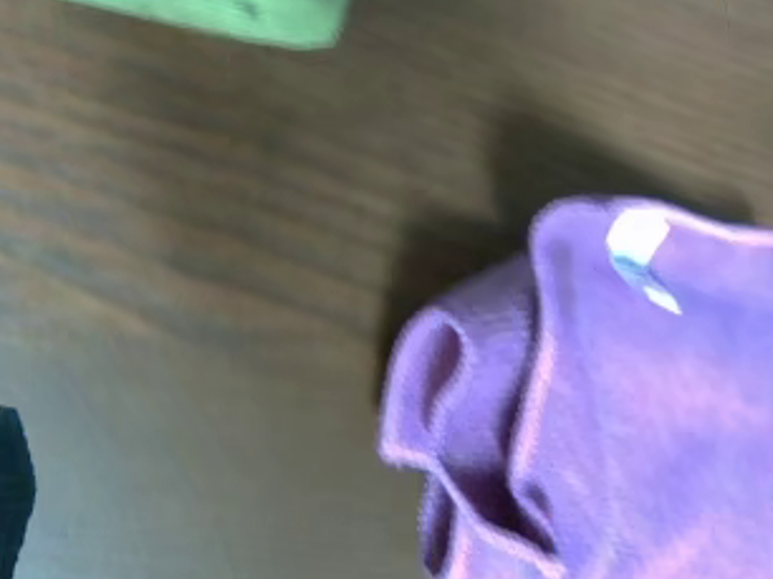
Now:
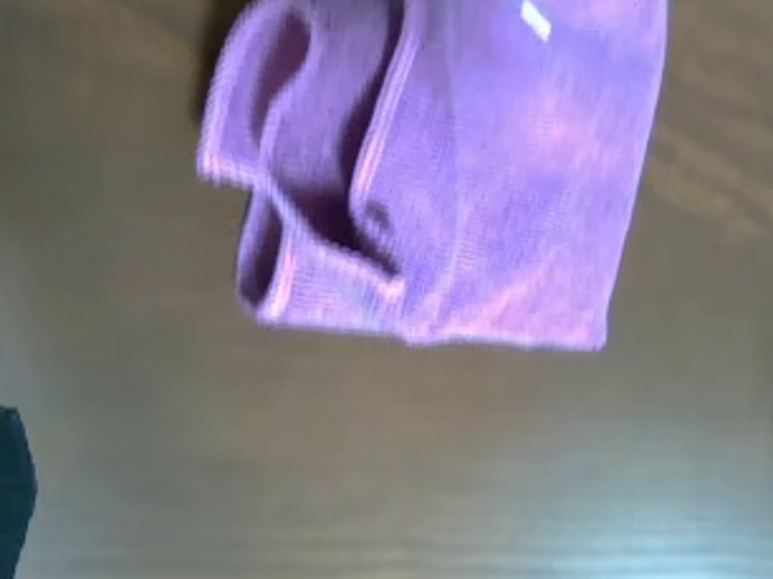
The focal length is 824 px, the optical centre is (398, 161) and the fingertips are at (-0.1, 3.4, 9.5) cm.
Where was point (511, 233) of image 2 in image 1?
[668, 499]
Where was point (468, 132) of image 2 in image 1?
[613, 410]
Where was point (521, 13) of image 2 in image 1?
[649, 295]
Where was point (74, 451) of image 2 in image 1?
out of view
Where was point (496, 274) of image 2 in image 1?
[659, 539]
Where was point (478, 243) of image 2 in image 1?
[637, 512]
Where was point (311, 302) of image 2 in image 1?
[486, 574]
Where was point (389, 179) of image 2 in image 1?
[542, 464]
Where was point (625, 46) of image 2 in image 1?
[759, 304]
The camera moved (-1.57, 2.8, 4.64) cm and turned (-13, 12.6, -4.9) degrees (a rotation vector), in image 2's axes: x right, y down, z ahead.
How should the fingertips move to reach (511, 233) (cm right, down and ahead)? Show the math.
Same point in image 1: (668, 499)
Lens distortion: small
Corrected for the turn = (668, 499) rotated by (13, -12.6, 4.9) degrees = (448, 298)
Disparity in y = 298 - 233 = 65 px
Pixels from centre = 298 - 161 = 137 px
Depth = (focal length × move down - pixels from centre × move ahead) / disparity = (824 × 2.8 - 137 × 4.64) / 65 = (2307.2 - 635.68) / 65 = 1671.52 / 65 = 25.7 cm
Right of the camera = (x - centre x) × depth / focal length = (511 - 398) × 25.7 / 824 = 3.5 cm
Down from the camera = (y - centre y) × depth / focal length = (233 - 161) × 25.7 / 824 = 2.2 cm
From the fingertips = (right, down, depth) - fingertips = (3.5, 2.2, 25.7) - (-0.1, 3.4, 9.5) = (3.6, -1.2, 16.2) cm
Between the fingers? no
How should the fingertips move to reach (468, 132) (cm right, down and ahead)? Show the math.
Same point in image 1: (613, 410)
Lens distortion: small
Corrected for the turn = (613, 410) rotated by (13, -12.6, 4.9) degrees = (409, 220)
Disparity in y = 220 - 132 = 88 px
Pixels from centre = 220 - 161 = 59 px
Depth = (focal length × move down - pixels from centre × move ahead) / disparity = (824 × 2.8 - 59 × 4.64) / 88 = (2307.2 - 273.76) / 88 = 2033.44 / 88 = 23.1 cm
Right of the camera = (x - centre x) × depth / focal length = (468 - 398) × 23.1 / 824 = 2.0 cm
Down from the camera = (y - centre y) × depth / focal length = (132 - 161) × 23.1 / 824 = -0.8 cm
From the fingertips = (right, down, depth) - fingertips = (2.0, -0.8, 23.1) - (-0.1, 3.4, 9.5) = (2.1, -4.2, 13.6) cm
Between the fingers? no
